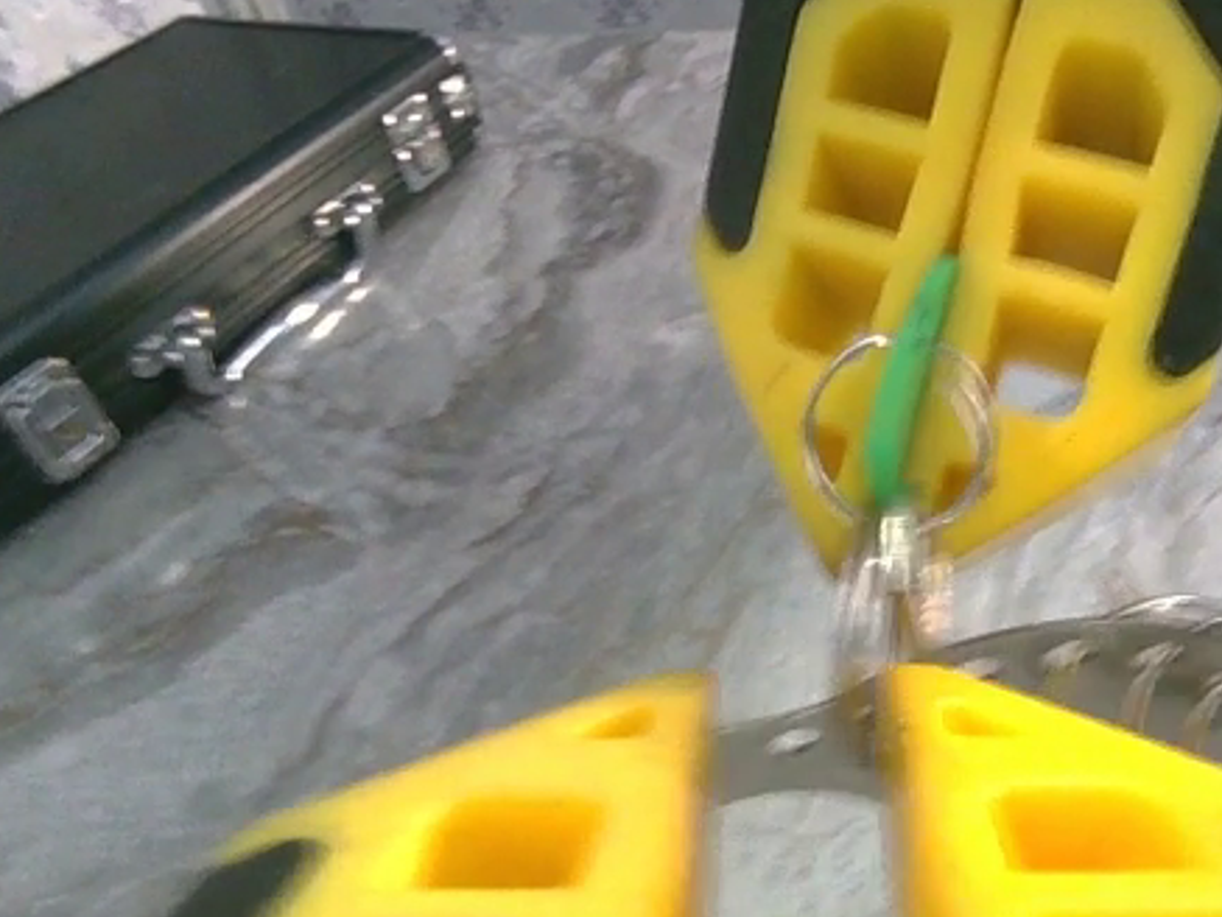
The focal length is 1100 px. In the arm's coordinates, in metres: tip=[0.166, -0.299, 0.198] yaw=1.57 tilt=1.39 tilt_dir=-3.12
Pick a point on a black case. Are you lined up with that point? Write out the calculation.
Black case: at (76, 261)
Going straight down, the gripper lands: below the image
Error right in the image ≈ -0.279 m
Error up in the image ≈ 0.279 m
Image right, in the arm's axes = (cos(yaw), sin(yaw)) = (cos(1.57), sin(1.57)) = (0.001, 1.000)
Image up, in the arm's axes = (-sin(yaw), cos(yaw)) = (-1.000, 0.001)
Move = error right * image right + error up * image up = -0.279 * (0.001, 1.000) + 0.279 * (-1.000, 0.001) = (-0.279, -0.279) m
New position = tip + move = (0.166, -0.299) + (-0.279, -0.279) = (-0.113, -0.578) m
Distance to move = sqrt((-0.279)^2 + (-0.279)^2) = 0.395 m
Lined up (within 0.02 m)? 0.395 >= 0.02, so no
